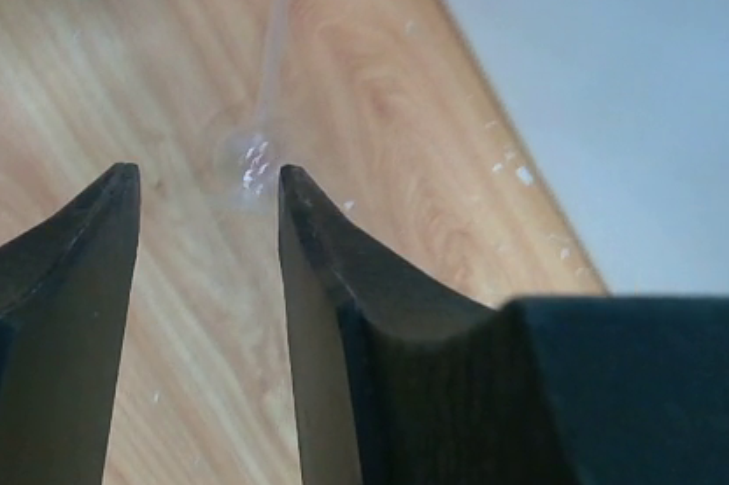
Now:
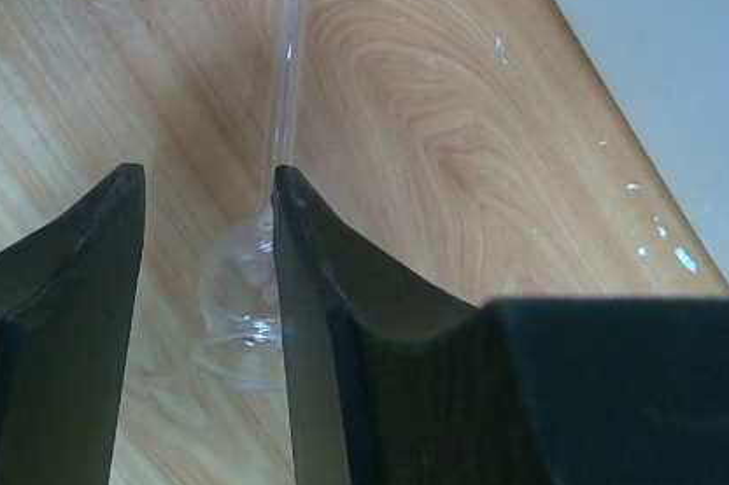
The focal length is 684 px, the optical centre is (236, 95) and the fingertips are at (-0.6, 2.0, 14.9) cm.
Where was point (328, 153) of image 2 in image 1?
[299, 84]
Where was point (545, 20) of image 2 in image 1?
[437, 15]
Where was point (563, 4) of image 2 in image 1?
[448, 5]
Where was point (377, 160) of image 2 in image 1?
[330, 93]
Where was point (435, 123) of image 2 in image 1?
[368, 72]
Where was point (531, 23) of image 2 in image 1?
[430, 16]
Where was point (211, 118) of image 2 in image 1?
[227, 54]
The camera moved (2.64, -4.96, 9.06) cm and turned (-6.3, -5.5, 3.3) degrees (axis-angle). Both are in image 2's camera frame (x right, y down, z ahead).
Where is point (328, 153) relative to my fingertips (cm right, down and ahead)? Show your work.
In image 1: (299, 84)
Lens distortion: small
With the camera's turn undone = (299, 84) rotated by (6.3, 5.5, -3.3) degrees = (364, 2)
Shift in y = 2 − 153 = -151 px
Pixels from centre = 2 − 95 = -93 px
Depth = (focal length × move down − pixels from centre × move ahead) ÷ shift = (684 × (-4.96) − (-93) × 9.06) ÷ (-151) = (-3392.64 − (-842.58)) ÷ (-151) = -2550.06 ÷ (-151) = 16.9 cm
Right of the camera = (x − centre x) × depth ÷ focal length = (328 − 236) × 16.9 ÷ 684 = 2.3 cm
Down from the camera = (y − centre y) × depth ÷ focal length = (153 − 95) × 16.9 ÷ 684 = 1.4 cm
Offset = (right, down, depth) − fingertips = (2.3, 1.4, 16.9) − (-0.6, 2.0, 14.9) = (2.9, -0.6, 2.0) cm
Between the fingers? no
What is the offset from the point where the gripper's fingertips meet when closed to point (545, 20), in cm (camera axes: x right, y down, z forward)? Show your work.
In image 1: (437, 15)
Lens distortion: small
With the camera's turn undone = (437, 15) rotated by (6.3, 5.5, -3.3) degrees = (508, -81)
Shift in y = -81 − 20 = -101 px
Pixels from centre = -81 − 95 = -176 px
Depth = (focal length × move down − pixels from centre × move ahead) ÷ shift = (684 × (-4.96) − (-176) × 9.06) ÷ (-101) = (-3392.64 − (-1594.56)) ÷ (-101) = -1798.08 ÷ (-101) = 17.8 cm
Right of the camera = (x − centre x) × depth ÷ focal length = (545 − 236) × 17.8 ÷ 684 = 8.0 cm
Down from the camera = (y − centre y) × depth ÷ focal length = (20 − 95) × 17.8 ÷ 684 = -2.0 cm
Offset = (right, down, depth) − fingertips = (8.0, -2.0, 17.8) − (-0.6, 2.0, 14.9) = (8.6, -4.0, 2.9) cm
Between the fingers? no
